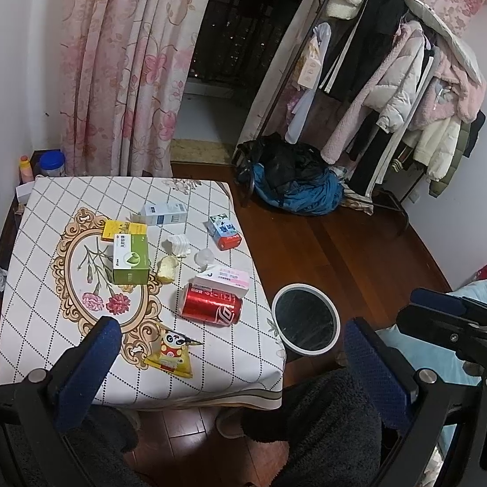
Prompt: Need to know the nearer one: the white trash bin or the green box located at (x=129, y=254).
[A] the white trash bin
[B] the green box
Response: B

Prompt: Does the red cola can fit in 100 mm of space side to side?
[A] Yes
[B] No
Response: A

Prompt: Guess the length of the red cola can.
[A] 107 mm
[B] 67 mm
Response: A

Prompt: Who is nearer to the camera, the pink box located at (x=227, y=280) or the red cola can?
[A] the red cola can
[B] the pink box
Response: A

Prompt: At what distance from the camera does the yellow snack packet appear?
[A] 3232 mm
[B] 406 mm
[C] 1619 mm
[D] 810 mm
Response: B

